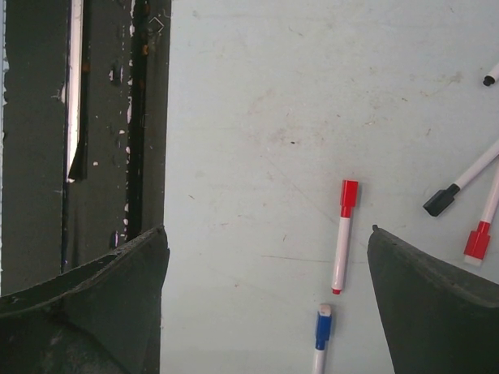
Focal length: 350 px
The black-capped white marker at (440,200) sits 31.4cm from the camera.
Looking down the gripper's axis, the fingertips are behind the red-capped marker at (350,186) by 12.2cm.
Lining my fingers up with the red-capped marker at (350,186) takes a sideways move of 7.3cm to the right.
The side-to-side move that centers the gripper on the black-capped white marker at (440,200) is 15.5cm to the right.
